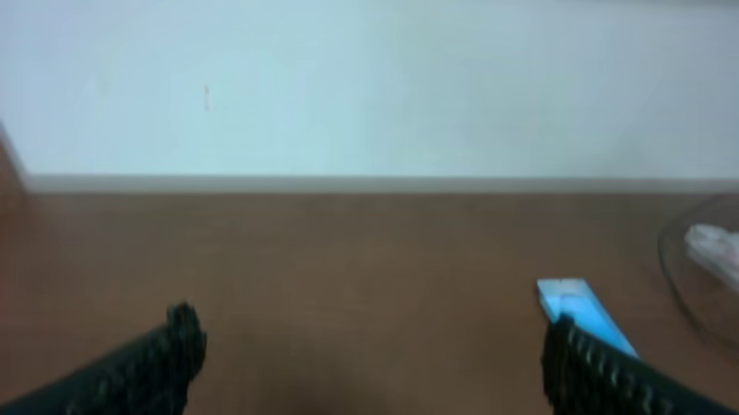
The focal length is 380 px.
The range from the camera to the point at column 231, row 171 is 723 mm.
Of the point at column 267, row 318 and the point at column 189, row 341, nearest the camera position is the point at column 189, row 341.
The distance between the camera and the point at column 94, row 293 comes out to 469 mm.
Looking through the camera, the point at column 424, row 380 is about 393 mm away.
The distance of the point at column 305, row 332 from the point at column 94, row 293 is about 278 mm.
